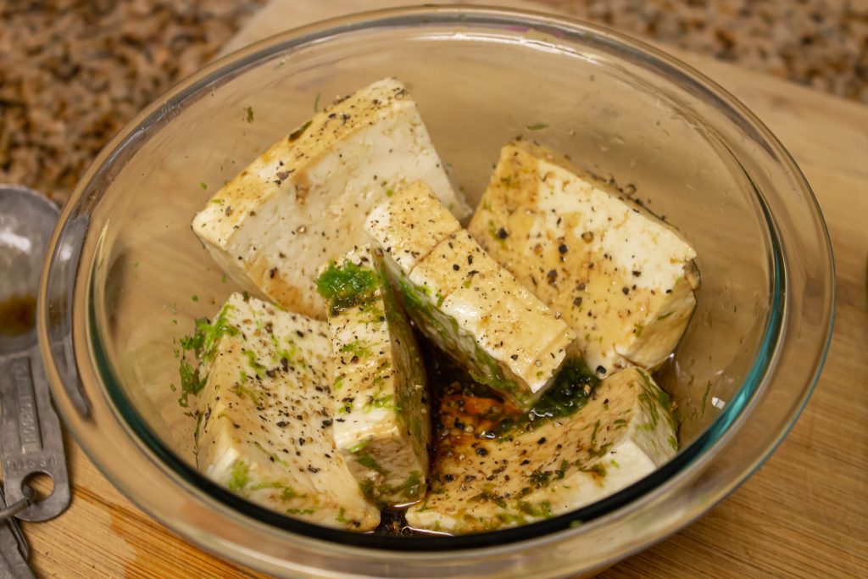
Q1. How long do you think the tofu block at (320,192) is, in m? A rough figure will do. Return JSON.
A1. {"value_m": 0.06}

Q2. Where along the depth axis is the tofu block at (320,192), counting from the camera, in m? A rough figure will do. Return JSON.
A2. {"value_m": 0.28}

